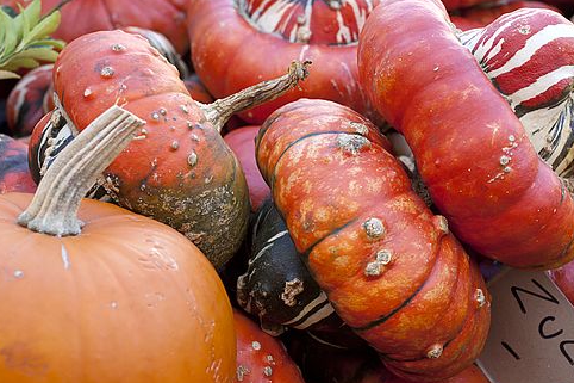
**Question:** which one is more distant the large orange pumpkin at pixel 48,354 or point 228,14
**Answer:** point 228,14

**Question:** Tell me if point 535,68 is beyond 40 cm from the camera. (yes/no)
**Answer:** Yes

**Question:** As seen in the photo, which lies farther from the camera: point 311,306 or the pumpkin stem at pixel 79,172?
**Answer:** point 311,306

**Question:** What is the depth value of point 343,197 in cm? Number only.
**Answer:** 83.5

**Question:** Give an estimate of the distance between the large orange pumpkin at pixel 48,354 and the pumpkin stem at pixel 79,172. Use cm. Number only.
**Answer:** 10.9

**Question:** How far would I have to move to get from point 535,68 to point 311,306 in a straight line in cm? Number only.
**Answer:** 20.6

